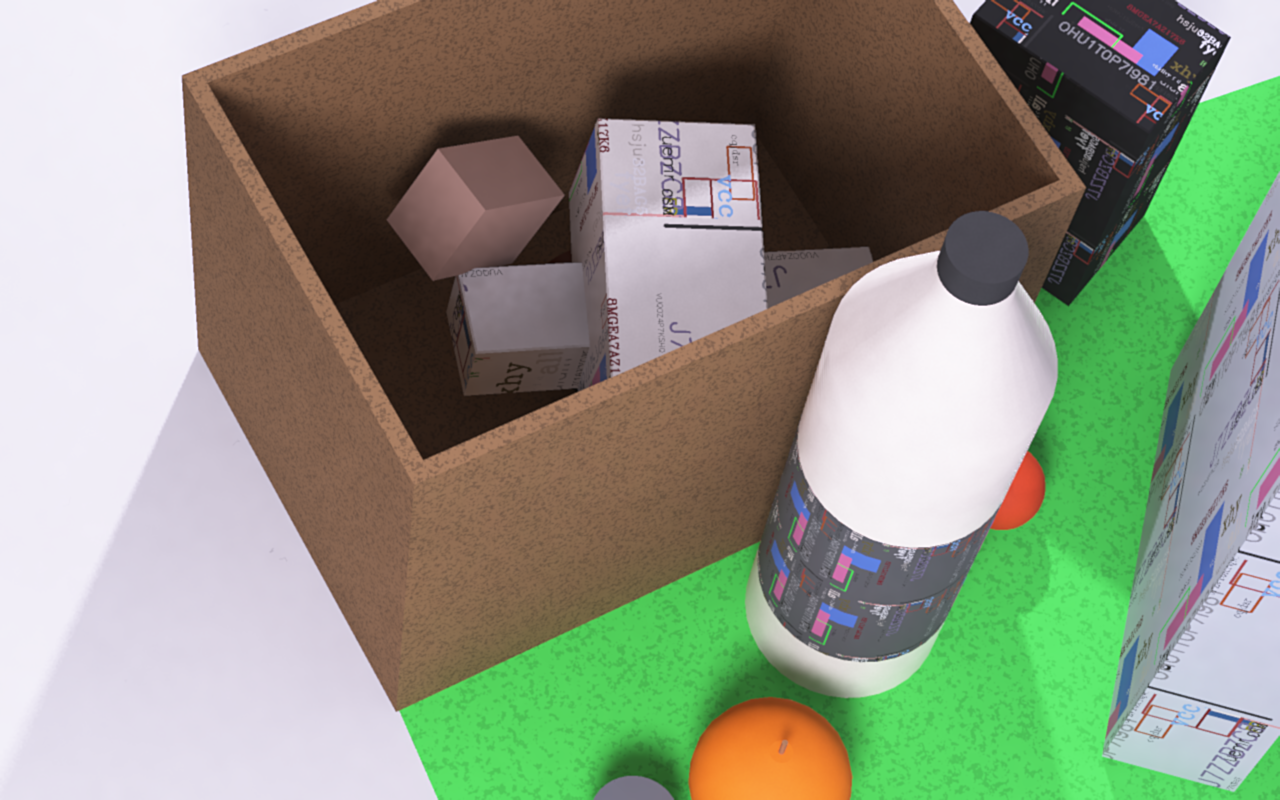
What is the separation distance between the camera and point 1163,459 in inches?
52.21

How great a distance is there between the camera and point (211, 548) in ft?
4.204

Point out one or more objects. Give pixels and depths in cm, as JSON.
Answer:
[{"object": "box", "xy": [665, 237], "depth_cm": 122.0}, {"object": "block", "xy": [475, 206], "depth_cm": 121.4}]

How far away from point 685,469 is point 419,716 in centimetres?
17.1

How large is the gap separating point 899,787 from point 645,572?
0.145 m

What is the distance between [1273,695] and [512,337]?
0.351 meters

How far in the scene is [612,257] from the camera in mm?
1212

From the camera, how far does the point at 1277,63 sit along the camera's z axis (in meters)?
1.470

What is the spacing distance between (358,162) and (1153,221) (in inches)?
16.13

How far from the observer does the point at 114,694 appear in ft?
4.083

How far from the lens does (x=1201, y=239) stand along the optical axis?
4.638ft

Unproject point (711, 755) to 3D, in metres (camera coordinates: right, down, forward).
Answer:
(0.030, 0.148, 1.203)

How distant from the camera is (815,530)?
3.827ft

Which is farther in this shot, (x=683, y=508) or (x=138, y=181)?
(x=138, y=181)

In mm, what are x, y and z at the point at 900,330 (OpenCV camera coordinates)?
(95, -25, 1059)

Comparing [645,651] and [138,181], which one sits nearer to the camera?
[645,651]

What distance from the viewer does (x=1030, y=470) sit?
1.300 metres

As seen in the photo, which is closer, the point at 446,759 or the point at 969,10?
the point at 446,759
